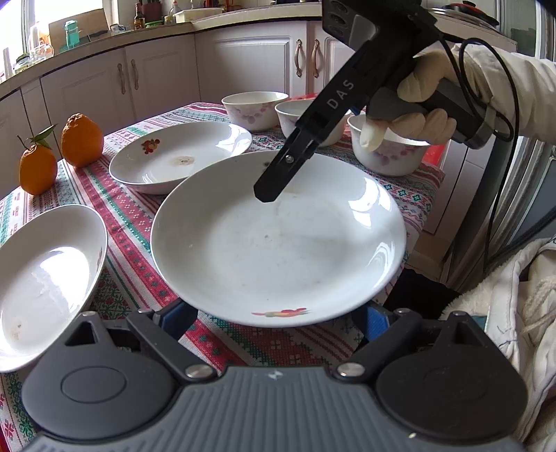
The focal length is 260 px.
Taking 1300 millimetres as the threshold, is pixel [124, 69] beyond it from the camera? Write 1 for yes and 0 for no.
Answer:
0
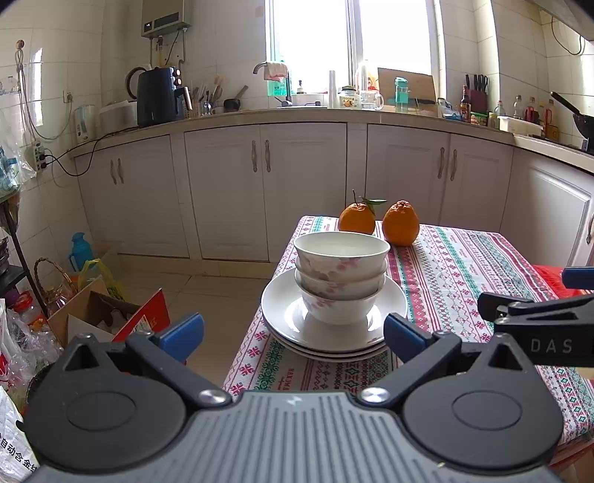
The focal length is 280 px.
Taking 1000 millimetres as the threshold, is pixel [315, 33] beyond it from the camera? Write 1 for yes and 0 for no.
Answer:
1
